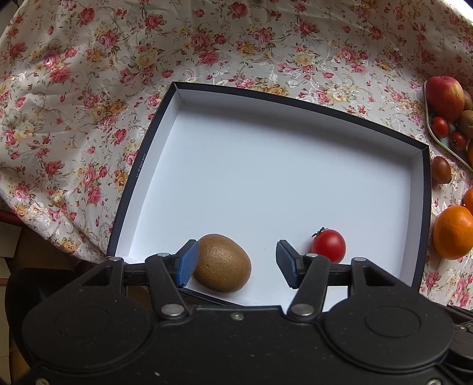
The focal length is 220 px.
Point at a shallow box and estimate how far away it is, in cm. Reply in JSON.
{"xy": [324, 110], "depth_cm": 21.0}
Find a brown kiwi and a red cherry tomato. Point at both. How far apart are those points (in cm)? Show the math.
Brown kiwi: pixel (223, 266), depth ~ 17.5 cm
Red cherry tomato: pixel (328, 245), depth ~ 18.4 cm
Offset across the image ~ 9.5 cm
Depth offset = 18.4 - 17.5 = 0.9 cm
Total distance = sqrt(offset across the image**2 + depth offset**2) = sqrt(9.5**2 + 0.9**2) = 9.5 cm
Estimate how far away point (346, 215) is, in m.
0.214
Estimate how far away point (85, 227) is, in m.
0.249
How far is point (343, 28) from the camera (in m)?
0.246
